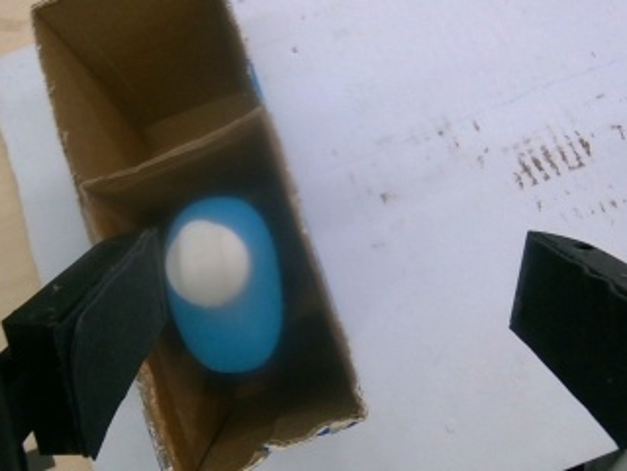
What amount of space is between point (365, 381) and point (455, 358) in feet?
0.252

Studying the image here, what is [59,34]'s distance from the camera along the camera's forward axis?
231mm

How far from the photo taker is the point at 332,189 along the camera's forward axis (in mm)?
369

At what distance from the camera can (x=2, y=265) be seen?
374 mm

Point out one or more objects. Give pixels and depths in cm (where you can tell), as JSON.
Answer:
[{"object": "box", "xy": [318, 324]}, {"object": "bottle", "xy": [224, 285], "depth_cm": 16.7}]

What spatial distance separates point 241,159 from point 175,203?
0.055m

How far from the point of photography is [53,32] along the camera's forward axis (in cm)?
22.8

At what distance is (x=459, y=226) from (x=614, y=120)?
167 millimetres

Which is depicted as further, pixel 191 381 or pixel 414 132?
pixel 414 132

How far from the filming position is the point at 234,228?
176mm

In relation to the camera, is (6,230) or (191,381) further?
(6,230)

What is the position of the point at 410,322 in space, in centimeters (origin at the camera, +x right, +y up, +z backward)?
(8.0, -7.3, -35.7)

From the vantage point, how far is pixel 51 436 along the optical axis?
0.214ft

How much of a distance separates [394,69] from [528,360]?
0.892ft

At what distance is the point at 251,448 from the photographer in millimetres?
205

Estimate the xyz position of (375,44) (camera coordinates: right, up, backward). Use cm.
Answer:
(5.5, 17.2, -38.4)

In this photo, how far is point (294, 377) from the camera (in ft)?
1.091

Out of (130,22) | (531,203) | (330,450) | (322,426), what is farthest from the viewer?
(531,203)
